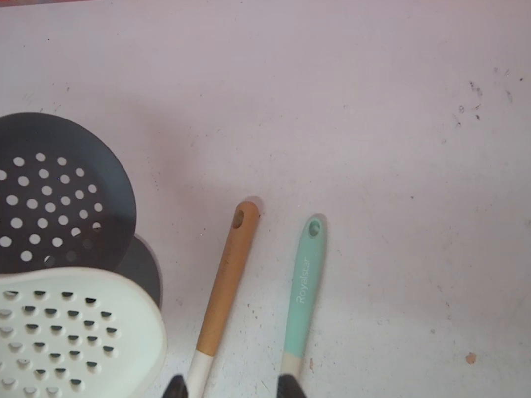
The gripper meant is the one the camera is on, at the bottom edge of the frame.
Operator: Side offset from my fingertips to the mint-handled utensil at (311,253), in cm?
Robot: 6.7 cm right
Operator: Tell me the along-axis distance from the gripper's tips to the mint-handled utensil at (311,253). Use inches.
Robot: around 6.9 in
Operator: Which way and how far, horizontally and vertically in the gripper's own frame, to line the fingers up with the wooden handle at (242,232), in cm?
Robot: 0.7 cm right, 6.5 cm down
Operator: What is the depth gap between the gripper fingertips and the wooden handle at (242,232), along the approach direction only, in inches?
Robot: around 7.5 in
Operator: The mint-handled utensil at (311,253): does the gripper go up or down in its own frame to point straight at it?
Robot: down
